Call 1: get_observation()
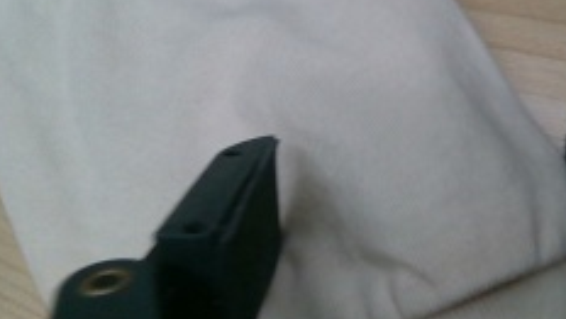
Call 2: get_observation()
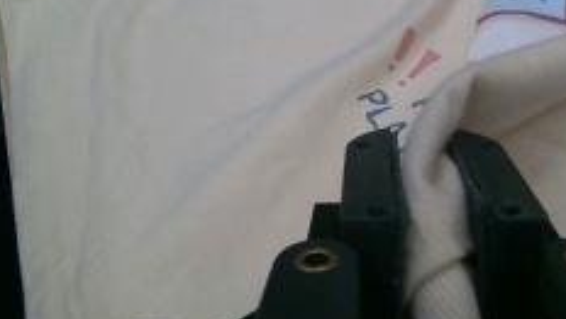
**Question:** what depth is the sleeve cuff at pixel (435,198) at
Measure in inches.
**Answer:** Depth: 3.6 in.

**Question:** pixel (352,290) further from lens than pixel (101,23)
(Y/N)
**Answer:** N

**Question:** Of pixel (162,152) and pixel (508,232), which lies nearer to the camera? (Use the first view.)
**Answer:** That would be pixel (508,232).

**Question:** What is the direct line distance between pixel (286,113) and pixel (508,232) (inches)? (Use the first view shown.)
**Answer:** 2.2 in

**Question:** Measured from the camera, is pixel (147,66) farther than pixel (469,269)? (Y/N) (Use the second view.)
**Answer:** Y

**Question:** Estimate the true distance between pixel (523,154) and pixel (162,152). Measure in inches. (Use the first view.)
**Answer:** Somewhere around 3.2 in.

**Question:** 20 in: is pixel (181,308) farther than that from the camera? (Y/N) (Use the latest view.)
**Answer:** N

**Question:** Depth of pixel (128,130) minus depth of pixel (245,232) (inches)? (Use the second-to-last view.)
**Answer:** by 2.3 in

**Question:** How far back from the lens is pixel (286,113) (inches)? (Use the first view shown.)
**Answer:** The depth is 4.9 in.

